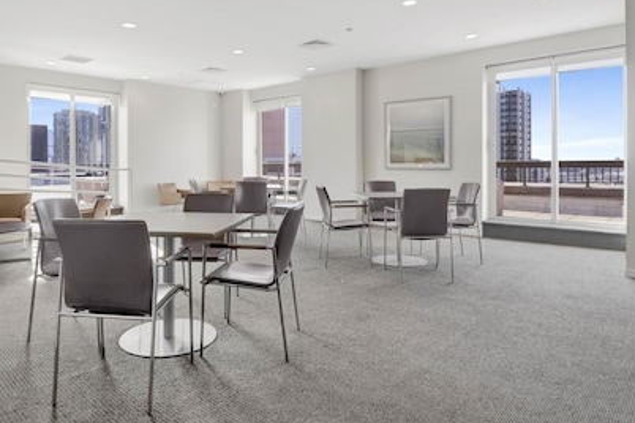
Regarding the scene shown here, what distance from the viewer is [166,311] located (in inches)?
109

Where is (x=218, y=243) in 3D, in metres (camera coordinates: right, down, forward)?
(-0.62, 0.19, 2.83)

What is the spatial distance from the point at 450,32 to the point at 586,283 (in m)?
3.33

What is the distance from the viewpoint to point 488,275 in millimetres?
4677

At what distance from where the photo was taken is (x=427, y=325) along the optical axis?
128 inches

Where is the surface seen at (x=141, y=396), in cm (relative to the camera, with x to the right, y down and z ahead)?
(-84, 87, 220)

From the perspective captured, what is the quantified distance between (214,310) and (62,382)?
1.24 meters

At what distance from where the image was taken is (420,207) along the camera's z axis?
4.35 metres

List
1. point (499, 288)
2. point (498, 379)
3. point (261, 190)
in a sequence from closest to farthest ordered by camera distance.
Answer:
point (498, 379)
point (499, 288)
point (261, 190)

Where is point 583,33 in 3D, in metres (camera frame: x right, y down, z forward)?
(3.42, -2.33, 6.07)

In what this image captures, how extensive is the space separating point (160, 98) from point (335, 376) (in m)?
8.02

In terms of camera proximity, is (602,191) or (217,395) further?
(602,191)

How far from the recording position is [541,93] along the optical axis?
6.75 metres

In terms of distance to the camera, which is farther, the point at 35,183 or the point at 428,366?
the point at 35,183

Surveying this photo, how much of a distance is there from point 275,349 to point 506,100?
229 inches

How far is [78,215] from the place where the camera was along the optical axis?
317 centimetres

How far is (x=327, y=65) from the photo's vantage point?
7774 mm

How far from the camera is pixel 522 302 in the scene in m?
3.84

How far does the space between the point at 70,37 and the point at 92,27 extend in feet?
1.99

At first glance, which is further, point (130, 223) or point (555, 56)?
point (555, 56)

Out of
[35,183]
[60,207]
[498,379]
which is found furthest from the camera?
[35,183]

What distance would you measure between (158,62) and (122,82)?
1965 millimetres

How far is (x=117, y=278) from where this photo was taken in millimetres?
1978
